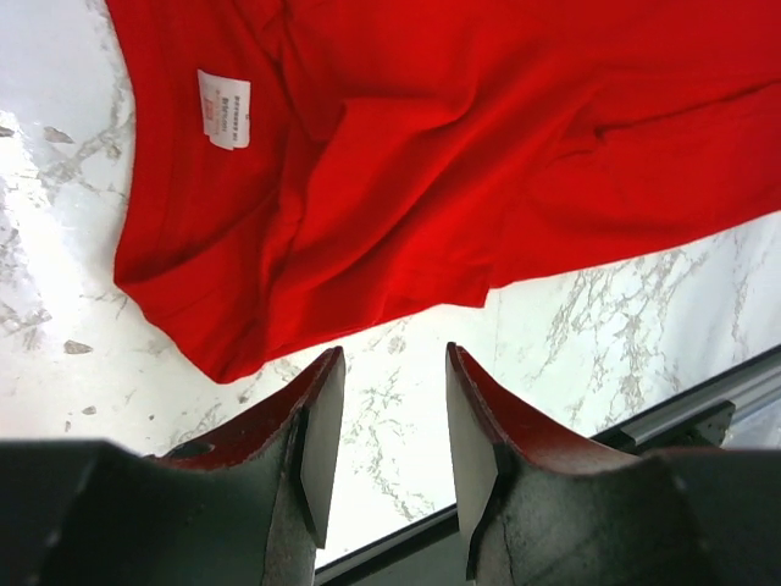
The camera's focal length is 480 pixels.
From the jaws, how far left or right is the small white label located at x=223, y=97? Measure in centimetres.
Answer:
Left: 6.6 centimetres
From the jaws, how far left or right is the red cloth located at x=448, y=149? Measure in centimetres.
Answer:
Right: 2.7 centimetres
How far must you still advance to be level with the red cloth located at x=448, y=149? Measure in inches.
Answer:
About 4.9 inches
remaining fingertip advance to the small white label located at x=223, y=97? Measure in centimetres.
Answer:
About 9.6 centimetres
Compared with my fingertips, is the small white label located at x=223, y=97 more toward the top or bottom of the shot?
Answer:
Top
